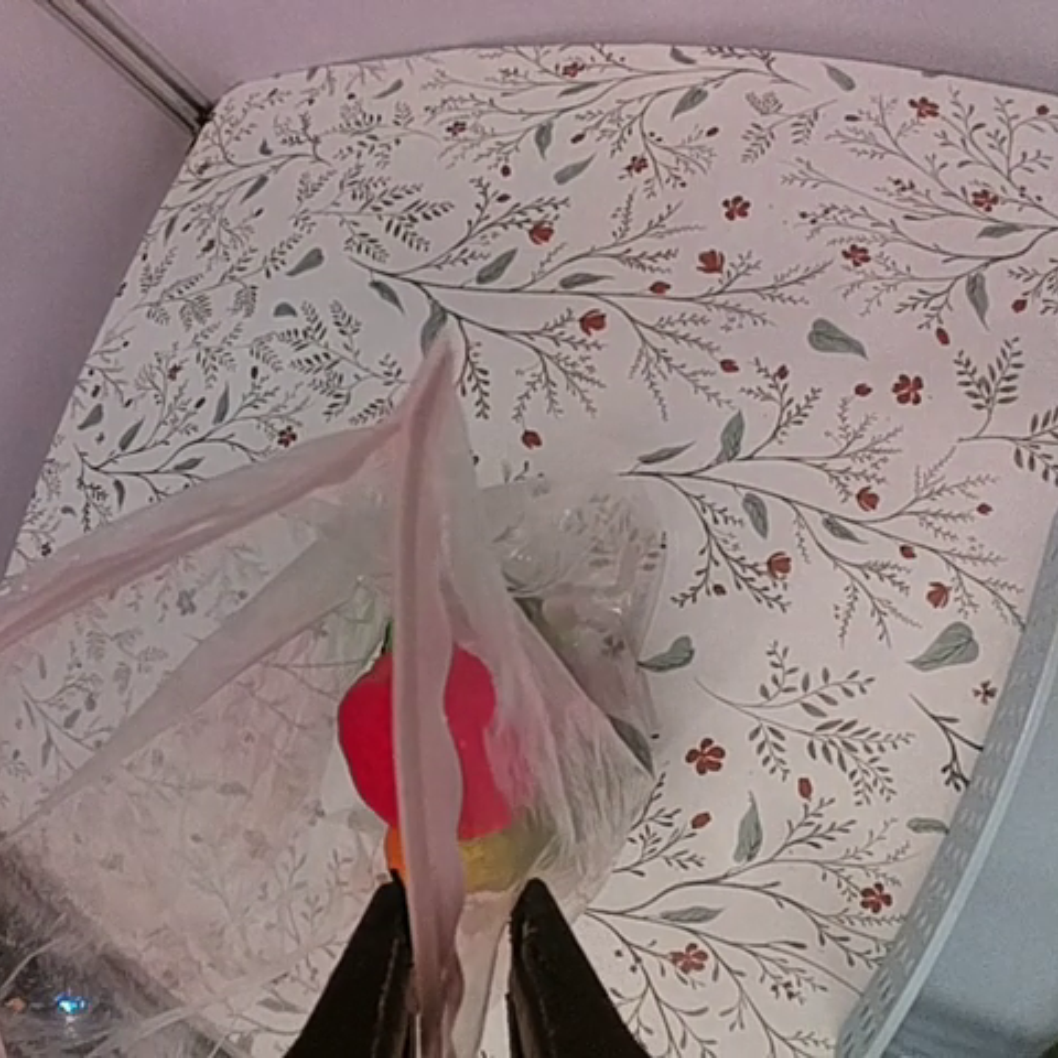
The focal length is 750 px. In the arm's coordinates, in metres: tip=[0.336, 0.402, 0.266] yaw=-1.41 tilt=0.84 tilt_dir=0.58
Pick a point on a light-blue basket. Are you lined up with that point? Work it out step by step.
Light-blue basket: pixel (1026, 935)
Going straight down, the gripper lands at: (692, 793)
Offset right in the image: about 0.154 m
Offset up in the image: about -0.085 m
Image right, in the arm's axes = (cos(yaw), sin(yaw)) = (cos(-1.41), sin(-1.41)) = (0.160, -0.987)
Image up, in the arm's axes = (-sin(yaw), cos(yaw)) = (0.987, 0.160)
Move = offset right * image right + offset up * image up = 0.154 * (0.160, -0.987) + (-0.085) * (0.987, 0.160) = (-0.059, -0.166) m
Target = tip + move = (0.336, 0.402) + (-0.059, -0.166) = (0.277, 0.236) m
Length of the move = sqrt((-0.059)^2 + (-0.166)^2) = 0.176 m
Lined up (within 0.02 m)? 0.176 >= 0.02, so no
